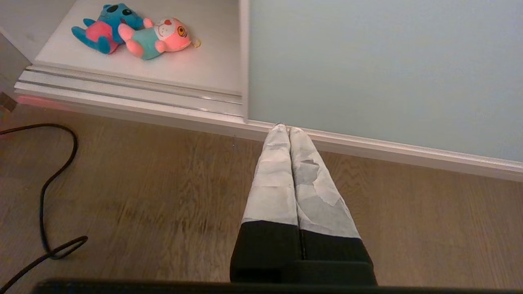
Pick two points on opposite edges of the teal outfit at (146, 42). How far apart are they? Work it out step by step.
True size ≈ 7.7 cm
Endpoints: (143, 30), (150, 58)
Apparent size = sqrt((150 - 143)^2 + (58 - 30)^2) = 29 px
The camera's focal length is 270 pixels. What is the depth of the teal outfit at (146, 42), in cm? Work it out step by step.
Depth = focal length * true size / apparent size = 270 * 7.7 / 29 = 71.7 cm
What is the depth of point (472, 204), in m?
0.74
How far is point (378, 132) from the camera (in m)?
0.67
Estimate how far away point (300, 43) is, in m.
0.46
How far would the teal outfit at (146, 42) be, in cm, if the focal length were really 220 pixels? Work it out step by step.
Depth = focal length * true size / apparent size = 220 * 7.7 / 29 = 58.4 cm
